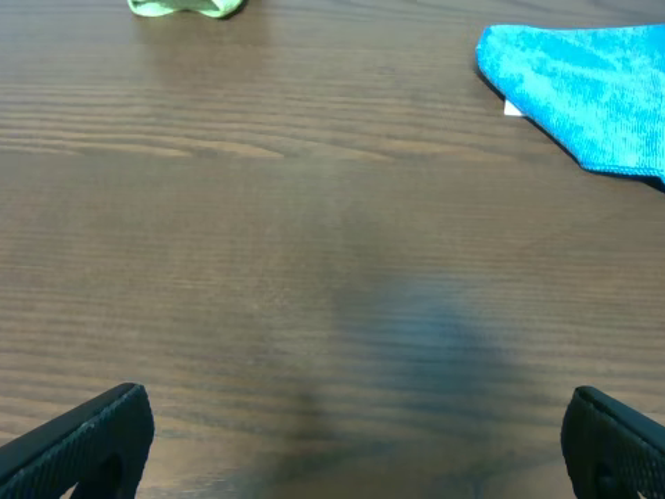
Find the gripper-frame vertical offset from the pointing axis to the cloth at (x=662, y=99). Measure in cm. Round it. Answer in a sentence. That's 3 cm up, gripper frame.
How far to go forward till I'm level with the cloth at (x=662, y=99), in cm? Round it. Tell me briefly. Approx. 28 cm.
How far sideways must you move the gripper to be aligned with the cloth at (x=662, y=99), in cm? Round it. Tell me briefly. 23 cm right or so.
